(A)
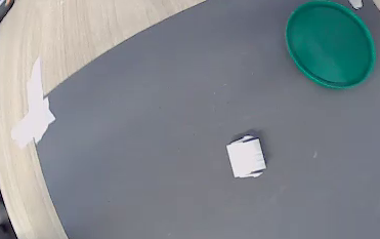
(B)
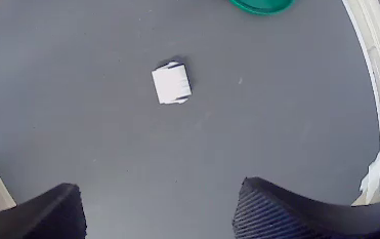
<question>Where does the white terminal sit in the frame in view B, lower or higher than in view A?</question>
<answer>higher</answer>
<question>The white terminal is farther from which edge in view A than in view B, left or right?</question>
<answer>left</answer>
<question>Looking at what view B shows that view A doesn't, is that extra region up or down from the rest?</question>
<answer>down</answer>
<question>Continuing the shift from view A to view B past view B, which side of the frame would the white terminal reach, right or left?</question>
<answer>left</answer>
